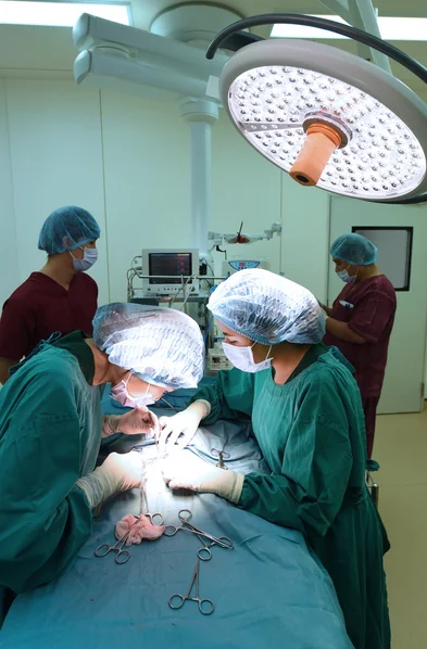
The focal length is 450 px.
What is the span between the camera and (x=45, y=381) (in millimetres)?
1036

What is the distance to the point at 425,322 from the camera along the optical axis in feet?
12.1

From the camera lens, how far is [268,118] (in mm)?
575

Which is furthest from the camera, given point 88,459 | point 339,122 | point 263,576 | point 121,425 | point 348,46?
point 348,46

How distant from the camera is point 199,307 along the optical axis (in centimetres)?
252

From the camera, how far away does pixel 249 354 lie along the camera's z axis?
4.58 ft

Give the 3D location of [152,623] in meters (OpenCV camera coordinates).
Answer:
(-0.12, 0.58, 0.87)

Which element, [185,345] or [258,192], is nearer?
[185,345]

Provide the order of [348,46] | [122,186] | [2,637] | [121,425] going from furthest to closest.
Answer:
[122,186] → [348,46] → [121,425] → [2,637]

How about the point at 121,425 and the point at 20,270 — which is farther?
the point at 20,270

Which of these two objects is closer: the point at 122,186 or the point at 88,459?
the point at 88,459

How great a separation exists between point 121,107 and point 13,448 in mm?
2876

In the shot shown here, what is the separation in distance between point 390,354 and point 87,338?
9.77 ft

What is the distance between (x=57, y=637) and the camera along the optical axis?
0.84m

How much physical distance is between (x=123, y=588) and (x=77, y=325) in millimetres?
1275

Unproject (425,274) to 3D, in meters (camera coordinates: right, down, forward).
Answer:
(1.71, -0.41, 3.65)

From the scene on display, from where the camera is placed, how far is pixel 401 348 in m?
3.71

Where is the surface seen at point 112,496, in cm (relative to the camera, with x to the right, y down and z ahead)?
(-28, 49, 127)

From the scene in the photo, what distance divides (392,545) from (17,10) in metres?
3.15

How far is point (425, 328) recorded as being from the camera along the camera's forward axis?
12.2 ft

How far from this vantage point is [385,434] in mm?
3448

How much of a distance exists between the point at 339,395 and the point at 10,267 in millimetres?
2748

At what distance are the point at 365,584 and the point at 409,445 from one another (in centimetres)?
224
